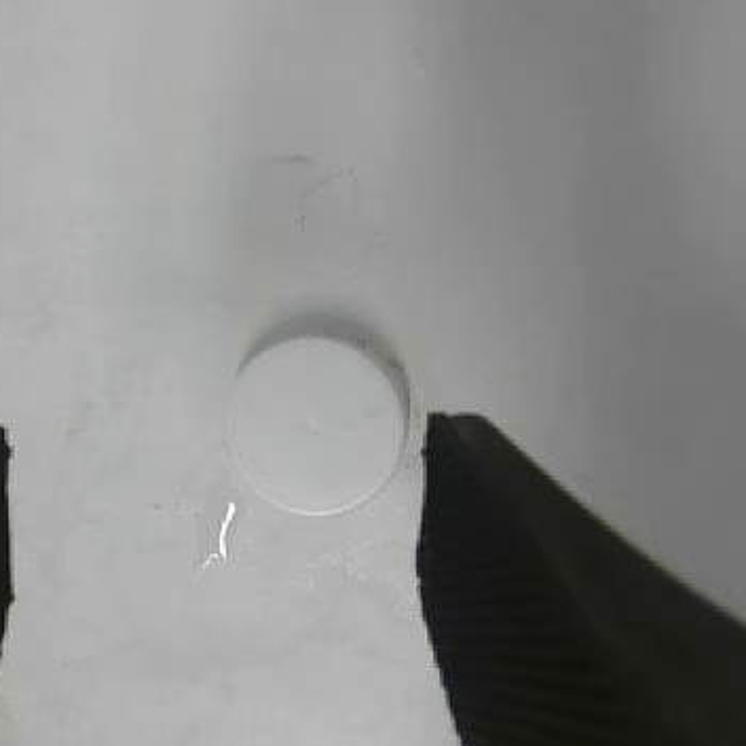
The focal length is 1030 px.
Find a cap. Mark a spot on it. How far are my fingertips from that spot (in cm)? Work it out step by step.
Where the fingertips would meet: at (216, 495), depth ≈ 12.1 cm
Cap: at (322, 423), depth ≈ 22.3 cm
Ahead = object depth - fingertip depth = 22.3 - 12.1 = 10.2 cm
Right of the fingertips ≈ 2.2 cm
Down from the fingertips ≈ 0.6 cm
Straight-line distance = √(ahead² + right² + down²) = √(10.2² + 2.2² + 0.6²) = 10.5 cm
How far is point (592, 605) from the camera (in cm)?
8.0
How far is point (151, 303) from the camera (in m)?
0.238
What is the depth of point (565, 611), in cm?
8.0
